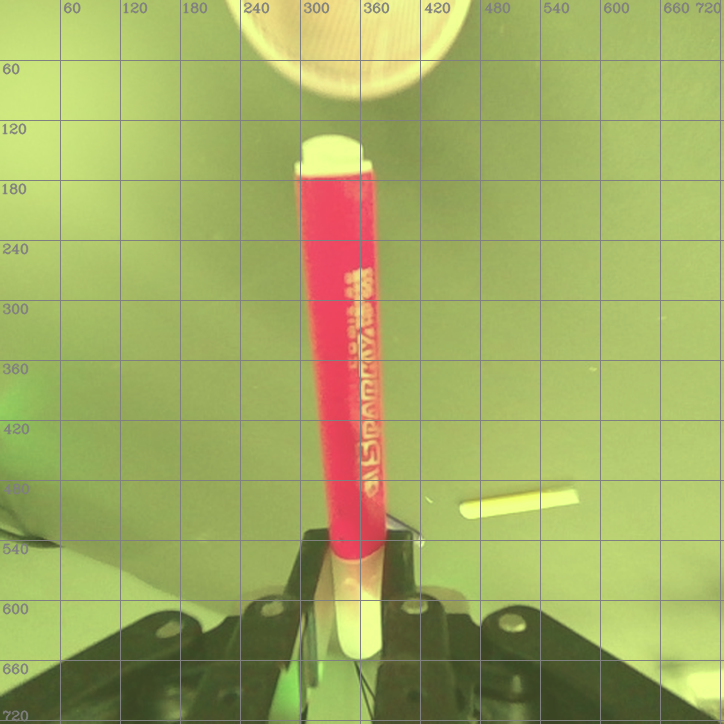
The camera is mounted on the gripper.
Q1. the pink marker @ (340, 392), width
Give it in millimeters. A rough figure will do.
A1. 14 millimeters

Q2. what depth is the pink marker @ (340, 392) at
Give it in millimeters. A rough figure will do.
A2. 123 millimeters

